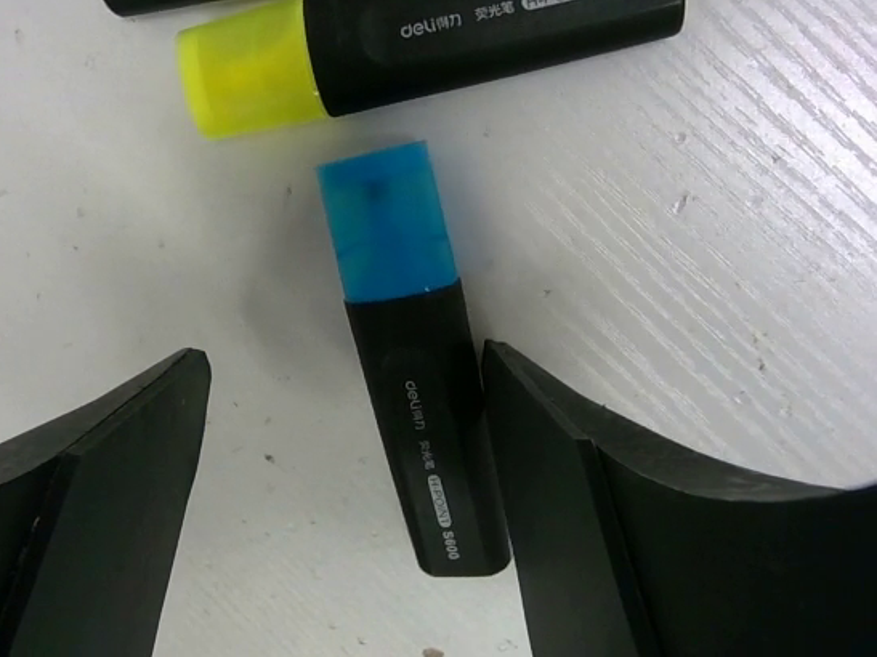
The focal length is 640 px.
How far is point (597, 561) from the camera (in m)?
0.076
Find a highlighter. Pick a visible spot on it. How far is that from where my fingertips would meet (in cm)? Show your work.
Where the fingertips would meet: pixel (344, 358), depth: about 14.9 cm
Highlighter: pixel (398, 268), depth: about 13.3 cm
Ahead = object depth - fingertip depth = 13.3 - 14.9 = -1.6 cm
Right of the fingertips: about 1.2 cm
Down from the fingertips: about -2.1 cm
Distance = sqrt(ahead^2 + right^2 + down^2) = sqrt((-1.6)^2 + 1.2^2 + (-2.1)^2) = 2.9 cm
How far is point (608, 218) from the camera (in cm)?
13.7
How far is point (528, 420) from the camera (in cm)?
10.9
